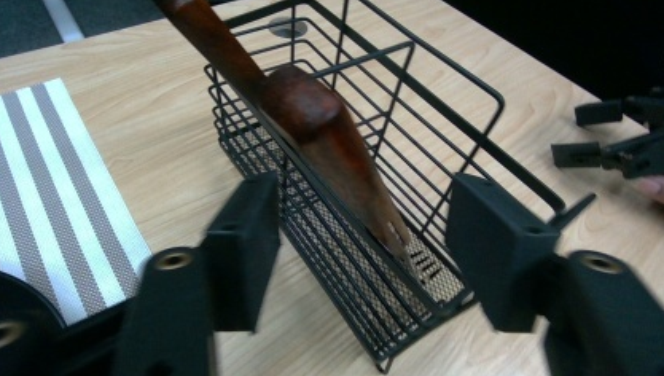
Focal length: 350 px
**Question:** Need depth of the spot at pixel <67, 64> from the camera. Report lengths in centimeters.
**Answer:** Roughly 34.7 cm.

**Question:** Need depth of the spot at pixel <311, 249> from the camera. Report lengths in centimeters.
**Answer:** Roughly 25.9 cm.

**Question:** Need depth of the spot at pixel <94, 266> from the camera. Report lengths in centimeters.
**Answer:** Roughly 23.5 cm.

**Question:** Need depth of the spot at pixel <223, 155> from the camera. Report lengths in centimeters.
**Answer:** Roughly 30.2 cm.

**Question:** Need depth of the spot at pixel <214, 172> from the camera. Report lengths in centimeters.
**Answer:** Roughly 29.1 cm.

**Question:** Need depth of the spot at pixel <593, 242> from the camera. Report lengths in centimeters.
**Answer:** Roughly 29.4 cm.

